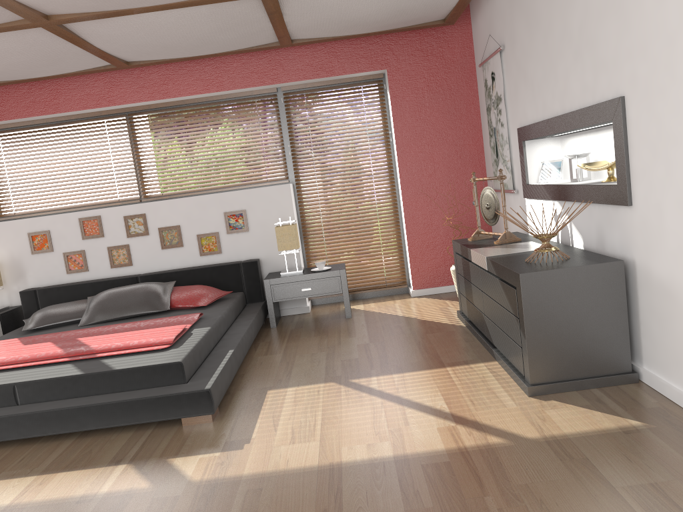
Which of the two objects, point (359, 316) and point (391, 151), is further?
point (391, 151)

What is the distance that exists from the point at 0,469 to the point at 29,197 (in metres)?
3.47

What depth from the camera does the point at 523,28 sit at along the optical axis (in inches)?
156

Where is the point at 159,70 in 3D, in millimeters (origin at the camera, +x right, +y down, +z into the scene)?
(-1636, -1672, 5325)

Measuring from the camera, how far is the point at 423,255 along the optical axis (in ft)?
18.2

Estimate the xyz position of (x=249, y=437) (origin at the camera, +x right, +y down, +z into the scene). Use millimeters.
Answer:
(-443, 872, 2836)

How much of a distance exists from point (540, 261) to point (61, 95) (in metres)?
4.49

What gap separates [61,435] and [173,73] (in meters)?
3.37

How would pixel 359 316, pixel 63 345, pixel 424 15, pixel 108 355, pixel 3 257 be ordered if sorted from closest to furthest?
1. pixel 108 355
2. pixel 63 345
3. pixel 424 15
4. pixel 359 316
5. pixel 3 257

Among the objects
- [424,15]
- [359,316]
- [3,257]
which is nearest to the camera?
[424,15]

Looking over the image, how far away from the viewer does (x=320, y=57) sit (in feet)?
17.4

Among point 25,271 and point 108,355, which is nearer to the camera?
point 108,355

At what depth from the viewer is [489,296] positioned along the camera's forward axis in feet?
11.6

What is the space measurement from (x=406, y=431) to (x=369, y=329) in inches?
75.9

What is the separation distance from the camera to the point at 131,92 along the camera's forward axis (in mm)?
5347

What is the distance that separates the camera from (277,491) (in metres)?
2.29

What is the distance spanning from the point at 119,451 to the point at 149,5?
258 cm

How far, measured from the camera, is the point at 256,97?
554cm

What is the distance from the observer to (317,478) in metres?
2.35

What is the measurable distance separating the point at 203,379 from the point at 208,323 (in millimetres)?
908

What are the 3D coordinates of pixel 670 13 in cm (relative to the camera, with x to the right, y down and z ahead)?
(128, -94, 229)

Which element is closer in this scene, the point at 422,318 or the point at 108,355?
the point at 108,355

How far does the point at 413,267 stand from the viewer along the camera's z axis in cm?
555
